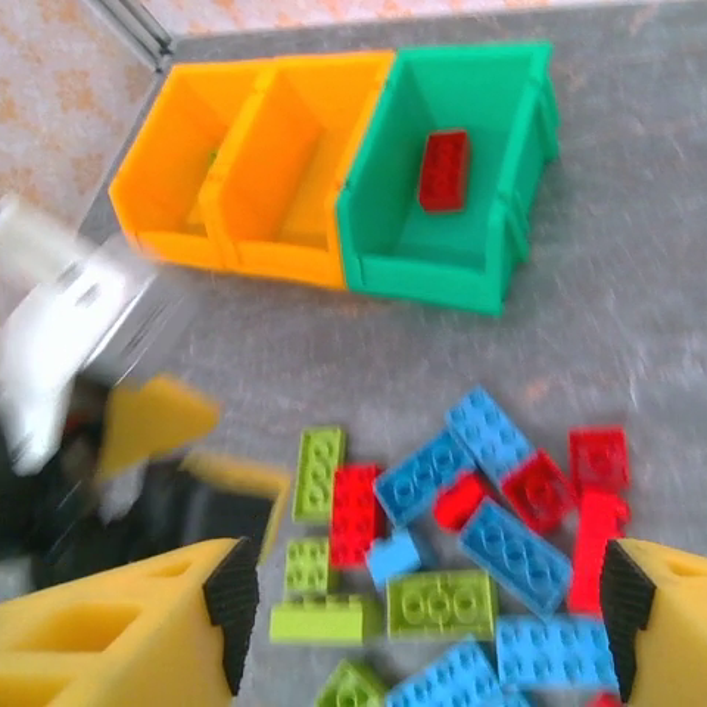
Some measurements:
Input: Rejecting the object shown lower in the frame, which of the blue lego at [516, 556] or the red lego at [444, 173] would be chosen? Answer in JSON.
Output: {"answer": "the red lego"}
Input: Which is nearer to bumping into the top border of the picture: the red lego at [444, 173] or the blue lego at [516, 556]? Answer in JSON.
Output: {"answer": "the red lego"}
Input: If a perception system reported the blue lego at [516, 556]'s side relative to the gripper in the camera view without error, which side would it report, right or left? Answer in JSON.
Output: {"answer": "right"}
